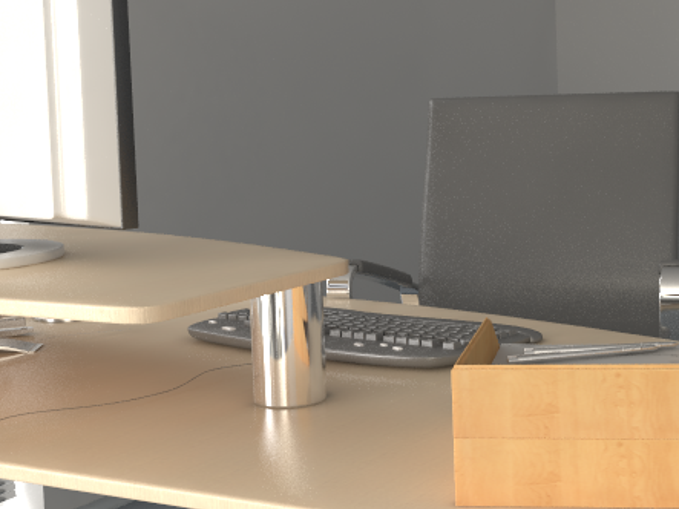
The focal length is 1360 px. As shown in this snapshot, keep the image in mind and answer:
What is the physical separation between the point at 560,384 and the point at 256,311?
484 millimetres

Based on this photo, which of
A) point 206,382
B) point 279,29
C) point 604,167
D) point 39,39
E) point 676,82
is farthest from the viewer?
point 676,82

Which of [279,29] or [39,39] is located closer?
[39,39]

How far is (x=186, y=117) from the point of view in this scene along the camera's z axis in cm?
385

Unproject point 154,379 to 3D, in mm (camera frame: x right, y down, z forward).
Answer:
(-221, 149, 1675)

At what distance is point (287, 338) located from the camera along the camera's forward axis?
1.48 m

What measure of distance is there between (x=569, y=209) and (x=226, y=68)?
5.76 feet

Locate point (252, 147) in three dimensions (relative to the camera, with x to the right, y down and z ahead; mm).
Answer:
(-260, -321, 4108)

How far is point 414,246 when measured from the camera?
4.92m

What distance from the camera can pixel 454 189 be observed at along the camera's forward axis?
2.56 m

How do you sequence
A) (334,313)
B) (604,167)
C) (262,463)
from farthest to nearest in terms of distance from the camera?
(604,167)
(334,313)
(262,463)

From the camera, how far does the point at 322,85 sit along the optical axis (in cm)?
440

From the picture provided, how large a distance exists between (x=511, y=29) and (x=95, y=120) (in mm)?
4249

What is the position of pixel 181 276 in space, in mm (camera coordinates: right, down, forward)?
(-159, 22, 1403)

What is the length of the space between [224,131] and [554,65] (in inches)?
90.8

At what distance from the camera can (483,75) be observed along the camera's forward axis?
5.32 m

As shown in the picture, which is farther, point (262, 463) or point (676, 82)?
point (676, 82)

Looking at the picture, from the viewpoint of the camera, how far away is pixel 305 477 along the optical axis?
48.4 inches

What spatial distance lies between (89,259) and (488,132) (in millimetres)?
1156

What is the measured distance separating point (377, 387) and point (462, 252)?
0.98 meters

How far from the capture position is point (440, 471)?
1.22 metres

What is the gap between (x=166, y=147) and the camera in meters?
3.79

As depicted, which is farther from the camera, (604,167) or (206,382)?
(604,167)
